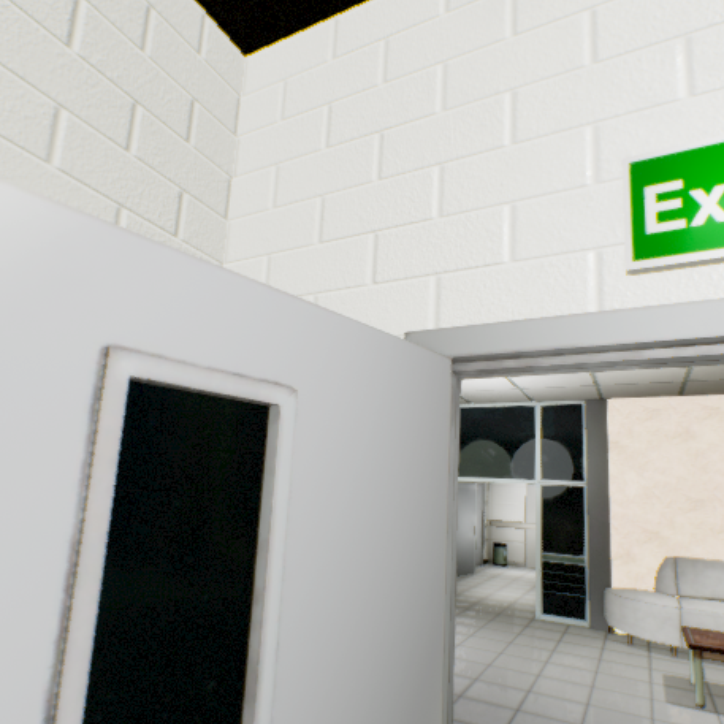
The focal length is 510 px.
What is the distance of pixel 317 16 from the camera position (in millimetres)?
1864

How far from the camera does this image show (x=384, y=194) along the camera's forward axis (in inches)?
61.7

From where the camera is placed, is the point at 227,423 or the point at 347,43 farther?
the point at 347,43

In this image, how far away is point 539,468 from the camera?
305 inches

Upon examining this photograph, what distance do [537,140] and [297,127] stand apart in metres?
0.85

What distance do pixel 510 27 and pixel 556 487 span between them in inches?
284

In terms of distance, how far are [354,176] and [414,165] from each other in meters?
0.21

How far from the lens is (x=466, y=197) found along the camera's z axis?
1.43 meters

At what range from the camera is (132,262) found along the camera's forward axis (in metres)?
0.72

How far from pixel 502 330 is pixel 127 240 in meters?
0.86

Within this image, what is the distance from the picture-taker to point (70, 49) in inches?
55.6

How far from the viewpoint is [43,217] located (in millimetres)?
645

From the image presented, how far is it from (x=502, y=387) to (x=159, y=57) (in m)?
6.21

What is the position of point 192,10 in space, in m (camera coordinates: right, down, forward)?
(-0.57, -1.17, 1.82)

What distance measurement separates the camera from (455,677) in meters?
4.69

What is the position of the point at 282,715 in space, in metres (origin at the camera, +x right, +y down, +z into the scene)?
(-0.13, 0.57, 0.78)

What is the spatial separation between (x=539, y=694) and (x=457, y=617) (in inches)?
112

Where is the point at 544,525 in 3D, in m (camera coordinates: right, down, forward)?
(2.79, 2.52, 7.53)

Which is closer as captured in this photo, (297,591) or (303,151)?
(297,591)

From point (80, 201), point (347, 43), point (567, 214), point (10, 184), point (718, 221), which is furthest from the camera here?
point (347, 43)

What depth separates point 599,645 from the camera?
6002 millimetres

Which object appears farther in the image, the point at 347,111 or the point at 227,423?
the point at 347,111

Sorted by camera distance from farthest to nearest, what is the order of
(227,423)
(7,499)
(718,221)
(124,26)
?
(124,26) → (718,221) → (227,423) → (7,499)
